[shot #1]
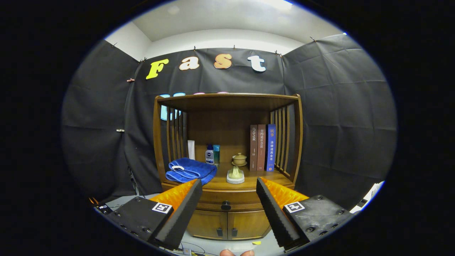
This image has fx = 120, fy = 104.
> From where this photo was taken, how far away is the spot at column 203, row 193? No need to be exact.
That's 15 inches.
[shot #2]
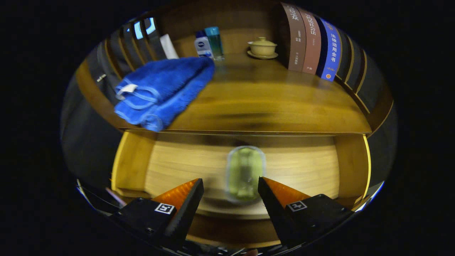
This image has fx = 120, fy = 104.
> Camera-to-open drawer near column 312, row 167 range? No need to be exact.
Roughly 8 inches.
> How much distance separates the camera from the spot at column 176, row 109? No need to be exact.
Roughly 6 inches from the viewpoint.
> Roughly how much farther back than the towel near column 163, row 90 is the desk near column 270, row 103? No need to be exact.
Close to 1 inch.
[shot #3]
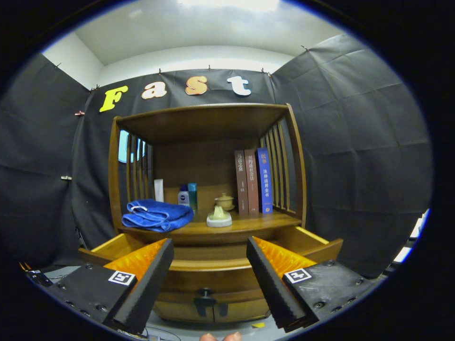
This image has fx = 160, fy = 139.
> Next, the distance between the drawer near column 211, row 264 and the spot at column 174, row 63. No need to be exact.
I'd say 77 inches.
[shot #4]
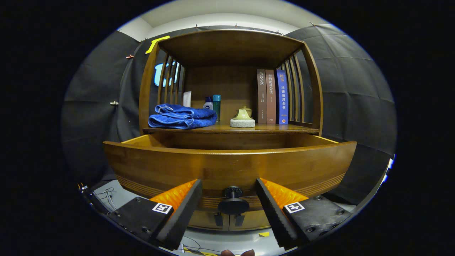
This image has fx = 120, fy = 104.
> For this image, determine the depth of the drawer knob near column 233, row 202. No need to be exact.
The depth is 4 inches.
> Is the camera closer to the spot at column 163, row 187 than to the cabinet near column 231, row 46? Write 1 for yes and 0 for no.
1
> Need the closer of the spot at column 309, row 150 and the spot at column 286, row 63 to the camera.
That would be the spot at column 309, row 150.
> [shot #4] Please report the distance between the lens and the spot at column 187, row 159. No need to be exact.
The camera is 5 inches from the spot at column 187, row 159.
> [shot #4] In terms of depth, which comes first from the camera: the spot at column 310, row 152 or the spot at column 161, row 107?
The spot at column 310, row 152 is closer to the camera.
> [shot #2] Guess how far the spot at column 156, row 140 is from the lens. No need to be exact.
Somewhere near 11 inches.
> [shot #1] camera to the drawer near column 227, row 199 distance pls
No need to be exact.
The drawer near column 227, row 199 sits about 15 inches away.
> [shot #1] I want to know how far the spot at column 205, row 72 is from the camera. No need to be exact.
It's 42 inches away.
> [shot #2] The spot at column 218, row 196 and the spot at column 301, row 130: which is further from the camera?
My answer is the spot at column 218, row 196.
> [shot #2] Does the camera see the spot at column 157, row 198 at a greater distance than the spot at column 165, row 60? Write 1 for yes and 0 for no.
0
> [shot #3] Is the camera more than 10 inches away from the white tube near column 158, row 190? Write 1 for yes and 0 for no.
1
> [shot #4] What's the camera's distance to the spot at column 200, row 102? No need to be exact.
24 inches or so.
